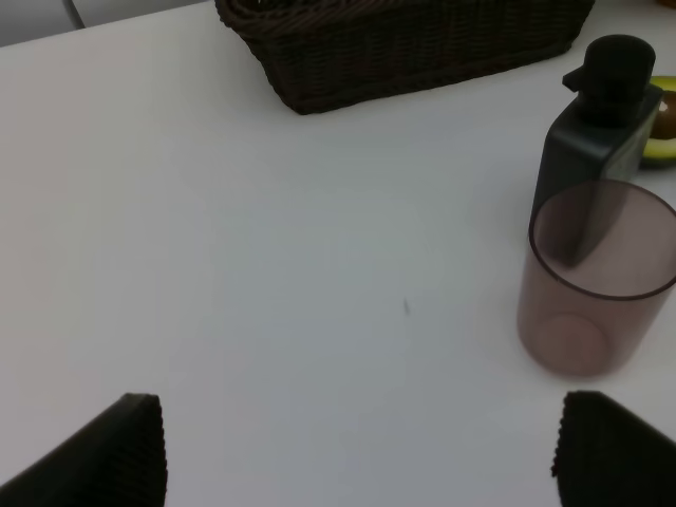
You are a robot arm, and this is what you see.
How do the spot at pixel x=439, y=146 and the spot at pixel x=85, y=343 compare, which is closer to the camera? The spot at pixel x=85, y=343
Which is closer to the camera if you compare the spot at pixel x=107, y=57 and the spot at pixel x=452, y=323? The spot at pixel x=452, y=323
Which has the larger depth value, the spot at pixel x=506, y=121 or the spot at pixel x=592, y=487? The spot at pixel x=506, y=121
How far from the camera would you say the spot at pixel x=50, y=129 is? 514 millimetres
Report the point-to-point distance between the spot at pixel x=50, y=129 and the spot at pixel x=592, y=487. 509 millimetres
Tell me how far it is between the spot at pixel x=452, y=323 and the spot at pixel x=85, y=343. 225 millimetres
